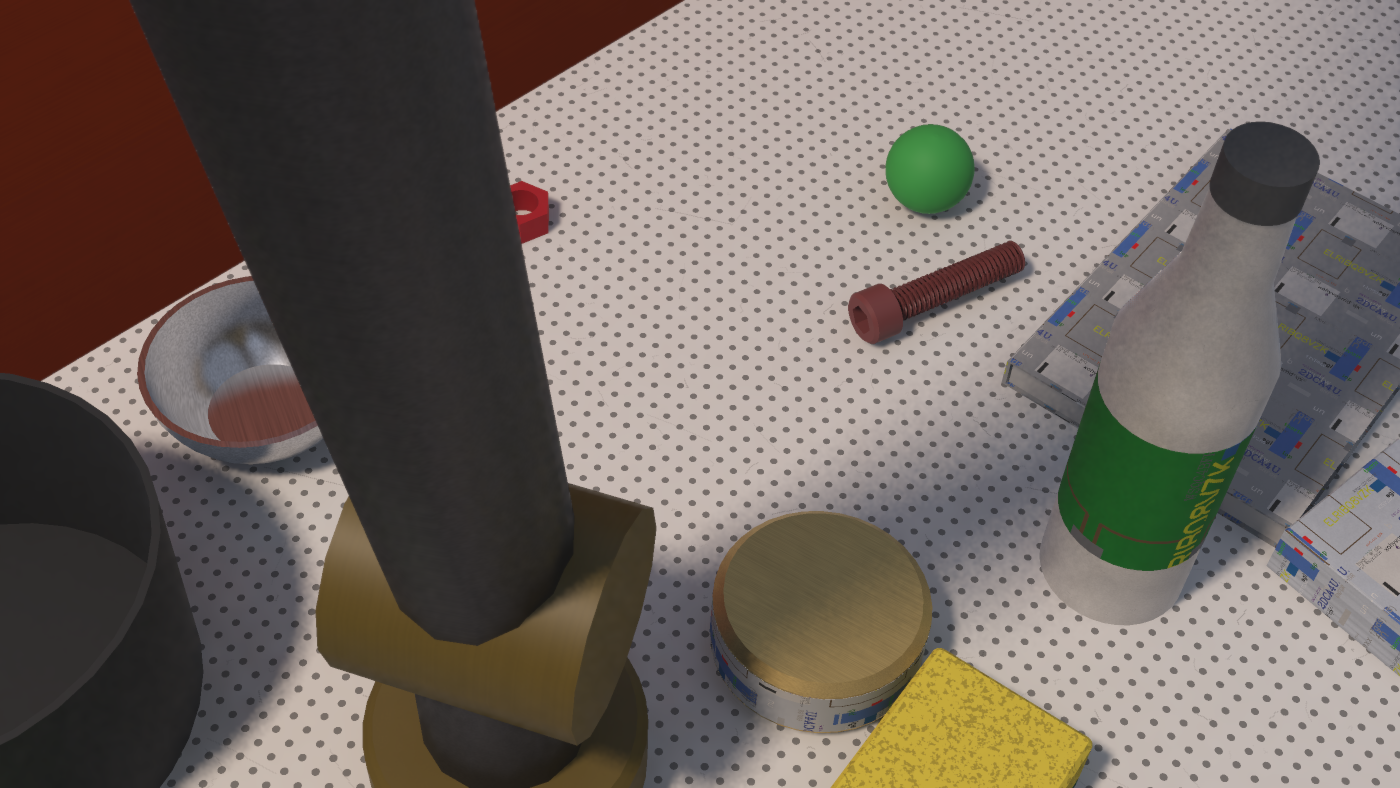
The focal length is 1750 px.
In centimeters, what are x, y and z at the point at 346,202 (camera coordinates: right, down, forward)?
(-6.7, -3.6, 33.2)

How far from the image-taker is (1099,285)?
2.646ft

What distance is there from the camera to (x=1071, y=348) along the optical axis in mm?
781

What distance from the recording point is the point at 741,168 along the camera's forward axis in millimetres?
870

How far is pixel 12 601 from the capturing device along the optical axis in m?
0.69

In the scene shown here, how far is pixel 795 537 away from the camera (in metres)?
0.69

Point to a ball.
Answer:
(929, 168)

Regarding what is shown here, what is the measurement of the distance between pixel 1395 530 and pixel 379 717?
1.348 feet

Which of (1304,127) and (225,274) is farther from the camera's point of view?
(1304,127)

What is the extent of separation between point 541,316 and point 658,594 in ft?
0.52

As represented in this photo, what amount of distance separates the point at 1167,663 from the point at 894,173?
10.59 inches

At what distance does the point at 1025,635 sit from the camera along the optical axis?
704mm

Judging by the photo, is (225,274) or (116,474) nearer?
(116,474)

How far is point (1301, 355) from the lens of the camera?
2.571ft

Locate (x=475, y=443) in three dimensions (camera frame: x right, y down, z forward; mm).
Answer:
(-55, 12, 426)

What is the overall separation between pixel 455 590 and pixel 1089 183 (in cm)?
49.0

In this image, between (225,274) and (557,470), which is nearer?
(557,470)

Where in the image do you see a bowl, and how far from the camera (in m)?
(225, 378), 0.768 m

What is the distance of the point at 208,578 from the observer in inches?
27.85
